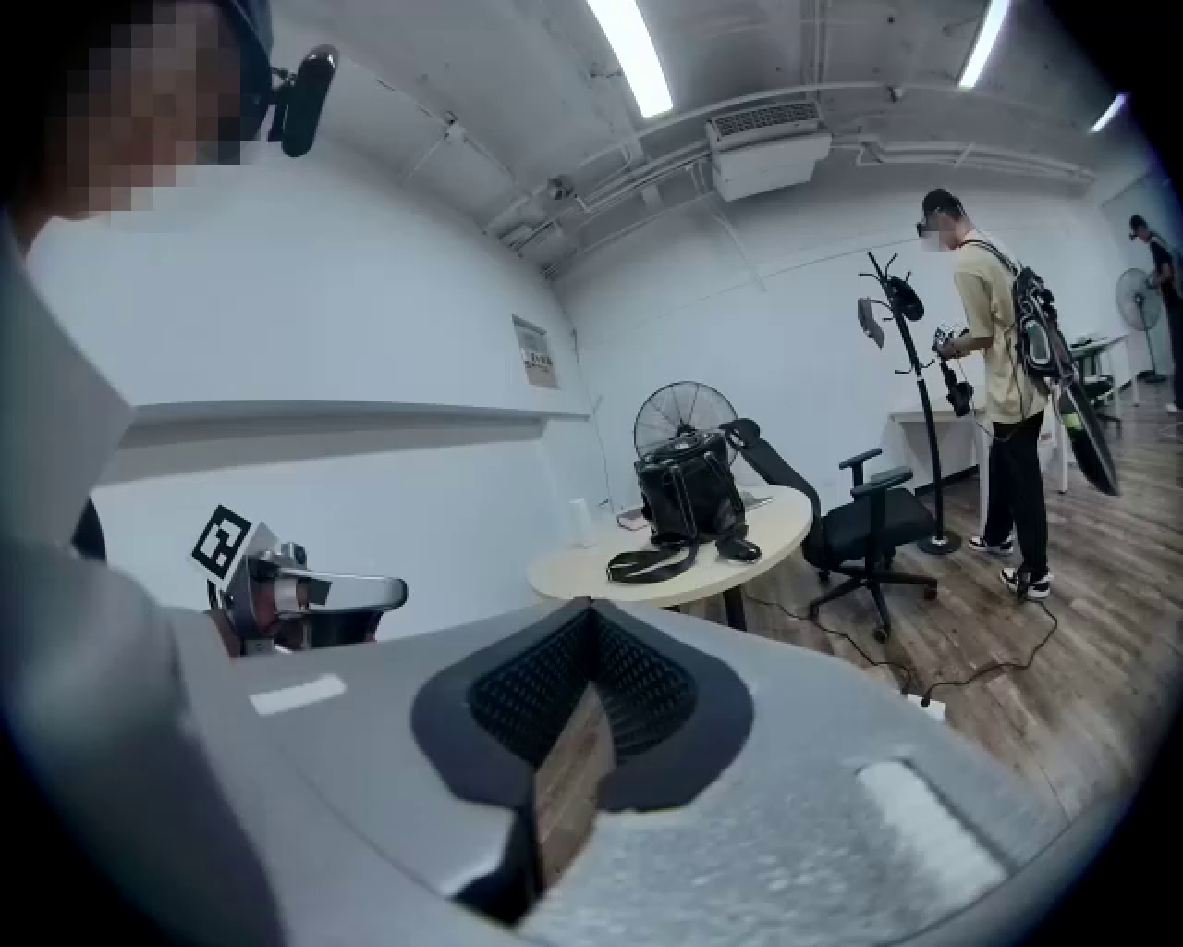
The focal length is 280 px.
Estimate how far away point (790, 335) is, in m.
1.848
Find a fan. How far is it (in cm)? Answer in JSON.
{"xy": [675, 409], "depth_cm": 199.3}
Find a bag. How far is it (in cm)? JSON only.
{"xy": [688, 485], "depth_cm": 64.2}
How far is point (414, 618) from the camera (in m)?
0.911
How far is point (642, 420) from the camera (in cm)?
209.7
